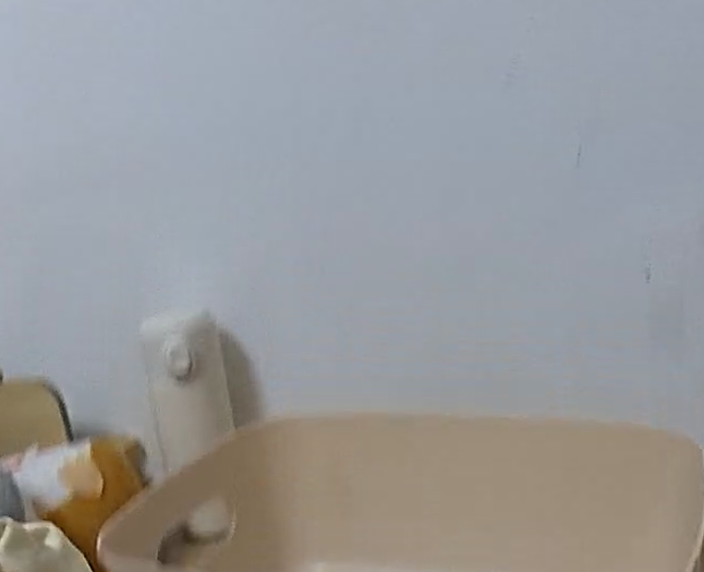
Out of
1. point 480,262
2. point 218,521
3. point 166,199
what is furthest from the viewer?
point 166,199

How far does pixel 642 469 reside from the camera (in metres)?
0.439

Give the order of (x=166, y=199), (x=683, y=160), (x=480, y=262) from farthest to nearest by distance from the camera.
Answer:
(x=166, y=199) → (x=480, y=262) → (x=683, y=160)

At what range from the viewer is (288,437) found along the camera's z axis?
1.766ft

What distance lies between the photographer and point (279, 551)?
54.2 cm

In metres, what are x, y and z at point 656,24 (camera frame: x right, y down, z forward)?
(0.208, -0.200, 0.544)

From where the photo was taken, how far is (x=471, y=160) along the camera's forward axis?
1.964ft

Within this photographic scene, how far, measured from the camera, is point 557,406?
614mm

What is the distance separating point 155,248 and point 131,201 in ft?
0.154

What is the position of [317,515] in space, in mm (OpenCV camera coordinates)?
(-25, 157, 545)

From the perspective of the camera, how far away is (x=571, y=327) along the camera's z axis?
23.64 inches

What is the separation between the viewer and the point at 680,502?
0.415 meters

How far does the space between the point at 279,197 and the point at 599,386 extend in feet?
0.948

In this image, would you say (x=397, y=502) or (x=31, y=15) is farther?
(x=31, y=15)

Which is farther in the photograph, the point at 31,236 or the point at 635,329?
the point at 31,236

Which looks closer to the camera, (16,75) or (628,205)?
(628,205)

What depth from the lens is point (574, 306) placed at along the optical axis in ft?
1.960

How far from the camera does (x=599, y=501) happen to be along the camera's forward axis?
1.497 ft

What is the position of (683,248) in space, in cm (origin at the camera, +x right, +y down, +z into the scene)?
(24.0, -3.5, 56.7)

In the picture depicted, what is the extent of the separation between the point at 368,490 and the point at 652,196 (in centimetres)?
29.3

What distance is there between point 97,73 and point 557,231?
401mm

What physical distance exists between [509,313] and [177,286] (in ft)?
0.902

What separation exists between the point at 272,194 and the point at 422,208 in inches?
4.66
